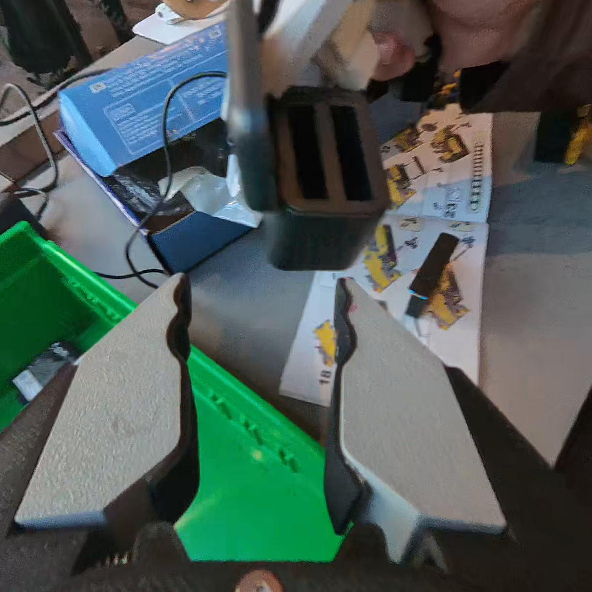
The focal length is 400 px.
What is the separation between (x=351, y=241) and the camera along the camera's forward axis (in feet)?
0.580

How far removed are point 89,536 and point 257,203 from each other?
0.123m

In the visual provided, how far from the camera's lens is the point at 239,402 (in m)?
0.188

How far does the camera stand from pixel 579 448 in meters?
0.290

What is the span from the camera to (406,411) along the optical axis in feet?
0.267

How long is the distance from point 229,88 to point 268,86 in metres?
0.045

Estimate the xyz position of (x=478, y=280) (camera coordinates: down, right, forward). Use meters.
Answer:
(-0.009, 0.137, 0.320)

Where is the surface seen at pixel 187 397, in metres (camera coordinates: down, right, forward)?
(0.022, -0.023, 0.082)

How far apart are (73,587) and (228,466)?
0.733 ft

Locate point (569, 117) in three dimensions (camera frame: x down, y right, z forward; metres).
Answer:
(-0.145, 0.223, 0.361)

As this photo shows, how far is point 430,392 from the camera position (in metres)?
0.087

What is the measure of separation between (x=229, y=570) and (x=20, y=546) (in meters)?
0.032

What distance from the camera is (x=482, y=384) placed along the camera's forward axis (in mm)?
278

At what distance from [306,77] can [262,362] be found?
0.616ft

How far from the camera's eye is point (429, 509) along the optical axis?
0.063 m

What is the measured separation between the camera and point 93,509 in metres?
0.059

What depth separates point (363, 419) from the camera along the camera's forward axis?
0.079 meters

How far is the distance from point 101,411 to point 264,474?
0.199 metres
